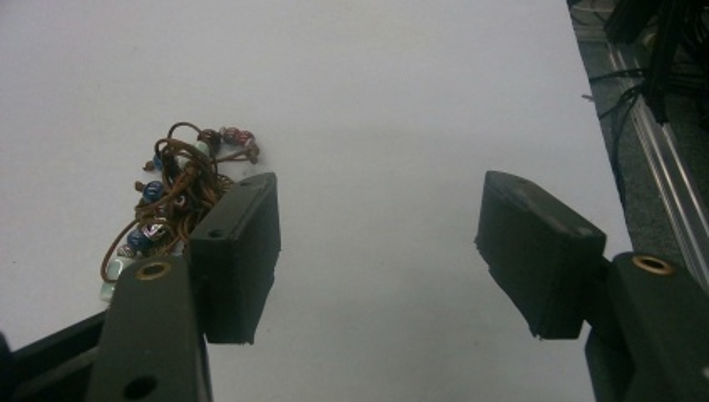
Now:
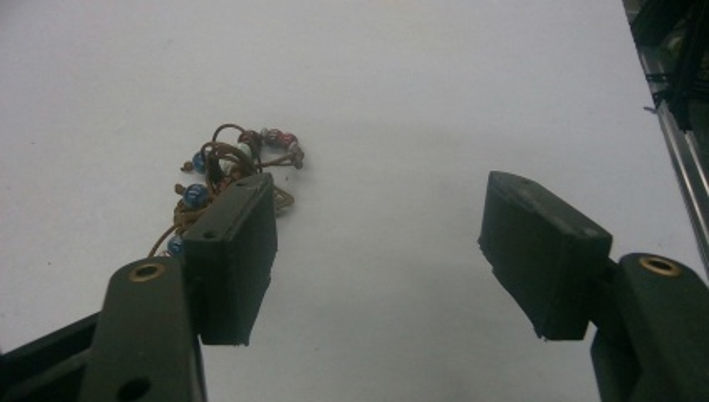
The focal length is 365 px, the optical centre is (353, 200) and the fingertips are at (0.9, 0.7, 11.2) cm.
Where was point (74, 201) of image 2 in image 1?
[39, 203]
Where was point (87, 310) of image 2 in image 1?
[52, 308]
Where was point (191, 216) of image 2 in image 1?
[148, 211]
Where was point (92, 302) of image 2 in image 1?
[57, 299]
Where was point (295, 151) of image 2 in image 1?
[250, 147]
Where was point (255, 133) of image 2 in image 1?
[213, 131]
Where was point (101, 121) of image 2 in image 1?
[67, 126]
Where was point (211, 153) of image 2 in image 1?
[165, 149]
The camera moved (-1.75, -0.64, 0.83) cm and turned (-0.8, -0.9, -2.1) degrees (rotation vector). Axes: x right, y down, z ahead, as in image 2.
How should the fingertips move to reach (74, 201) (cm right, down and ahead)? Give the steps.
Same point in image 1: (39, 203)
Lens distortion: small
Corrected for the turn = (39, 203) rotated by (0.8, 0.9, 2.1) degrees = (49, 187)
Shift in x = 49 - 74 = -25 px
Pixels from centre = 49 - 353 = -304 px
Depth = (focal length * move right - pixels from centre * move ahead) / shift = (365 * (-1.75) - (-304) * 0.83) / (-25) = (-638.75 - (-252.32)) / (-25) = -386.43 / (-25) = 15.5 cm
Right of the camera ≈ -12.0 cm
Down from the camera ≈ 0.1 cm
Offset = (right, down, depth) - fingertips = (-12.0, 0.1, 15.5) - (0.9, 0.7, 11.2) = (-12.9, -0.6, 4.3) cm
Is that point where the fingertips would close? no
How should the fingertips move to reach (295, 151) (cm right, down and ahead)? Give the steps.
Same point in image 1: (250, 147)
Lens distortion: small
Corrected for the turn = (250, 147) rotated by (0.8, 0.9, 2.1) degrees = (258, 138)
Shift in x = 258 - 295 = -37 px
Pixels from centre = 258 - 353 = -95 px
Depth = (focal length * move right - pixels from centre * move ahead) / shift = (365 * (-1.75) - (-95) * 0.83) / (-37) = (-638.75 - (-78.85)) / (-37) = -559.9 / (-37) = 15.1 cm
Right of the camera = (x - centre x) * depth / focal length = (295 - 353) * 15.1 / 365 = -2.4 cm
Down from the camera = (y - centre y) * depth / focal length = (151 - 200) * 15.1 / 365 = -2.0 cm
Offset = (right, down, depth) - fingertips = (-2.4, -2.0, 15.1) - (0.9, 0.7, 11.2) = (-3.3, -2.7, 3.9) cm
Is that point where the fingertips would close? no
